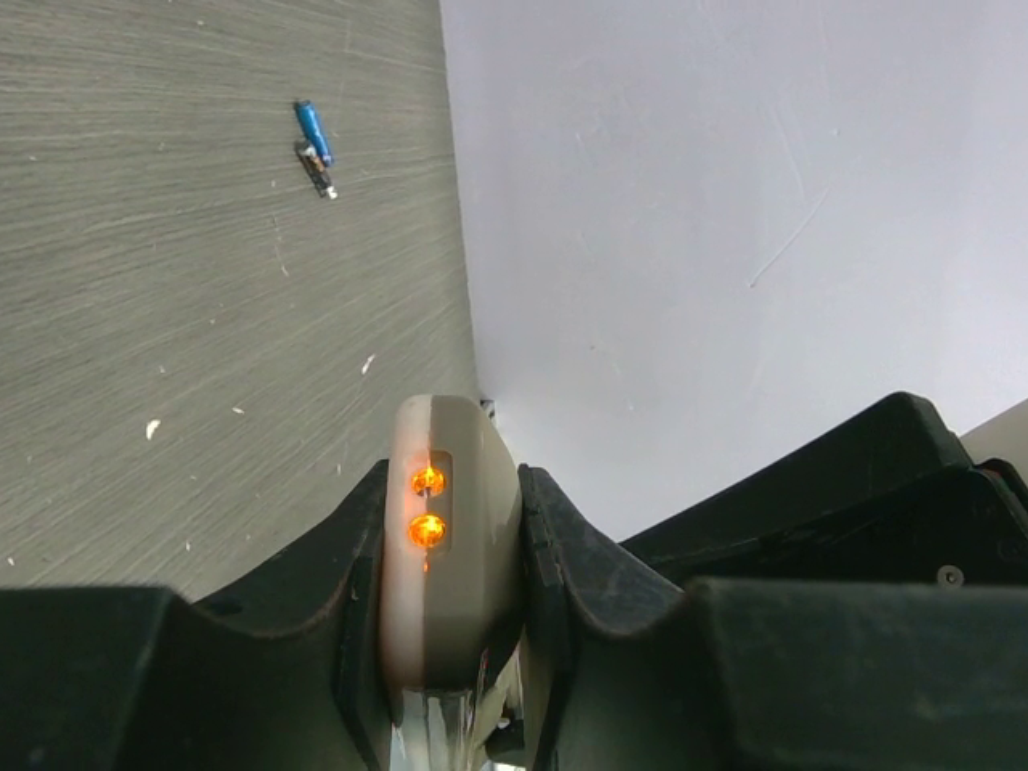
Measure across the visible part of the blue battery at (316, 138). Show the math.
True size ~ 4.1 cm
Edges: (302, 102), (327, 164)
Apparent size = sqrt((327 - 302)**2 + (164 - 102)**2) = 67 px
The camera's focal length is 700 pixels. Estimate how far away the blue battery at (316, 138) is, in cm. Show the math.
Distance from the camera = focal length * true size / apparent size = 700 * 4.1 / 67 = 42.8 cm
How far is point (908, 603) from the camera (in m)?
0.034
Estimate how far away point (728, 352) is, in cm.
77.6
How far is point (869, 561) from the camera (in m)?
0.170
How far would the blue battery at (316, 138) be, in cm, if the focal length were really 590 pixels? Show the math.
Distance from the camera = focal length * true size / apparent size = 590 * 4.1 / 67 = 36.1 cm
